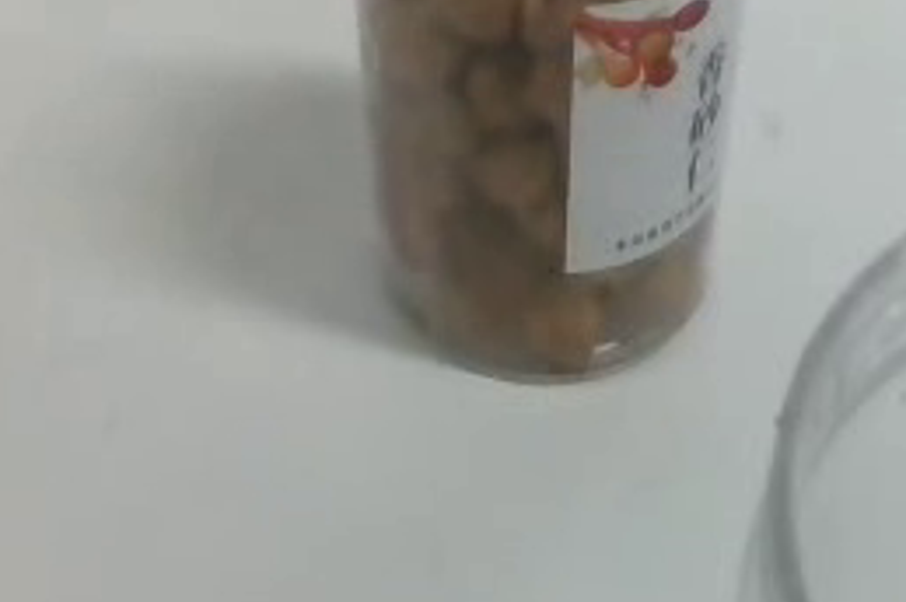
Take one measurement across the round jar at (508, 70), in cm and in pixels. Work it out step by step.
Real span ≈ 6.1 cm
Edges: (365, 70), (736, 70)
Span in the image = 736 - 365 = 371 px
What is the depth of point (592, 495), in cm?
37.5
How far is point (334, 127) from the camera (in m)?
0.418
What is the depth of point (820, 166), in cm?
42.3
